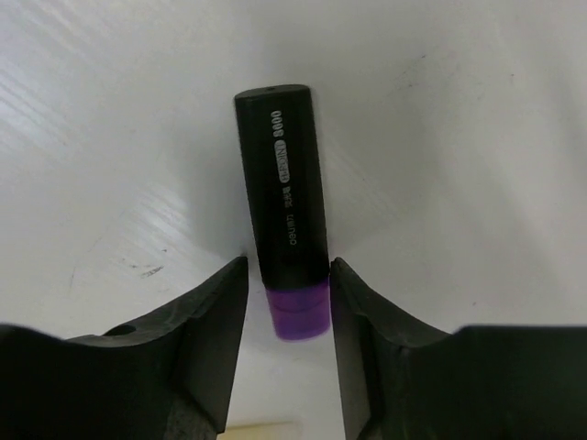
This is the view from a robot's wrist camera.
### Looking at the picture, what's the actual width of the purple-black highlighter, in m?
0.025 meters

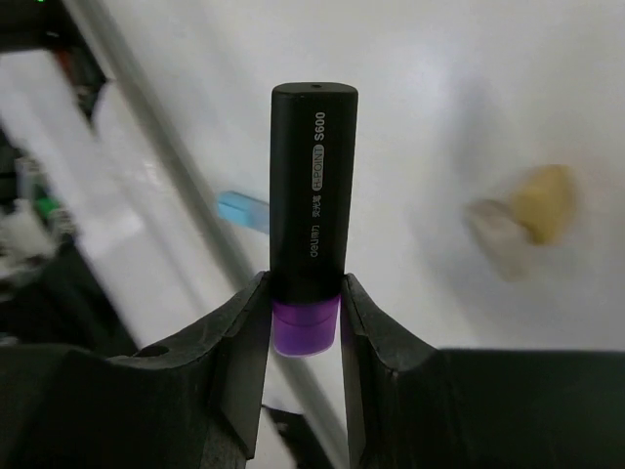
### Looking at the picture, what's the actual width of the purple highlighter?
A) 0.025 meters
B) 0.012 meters
A

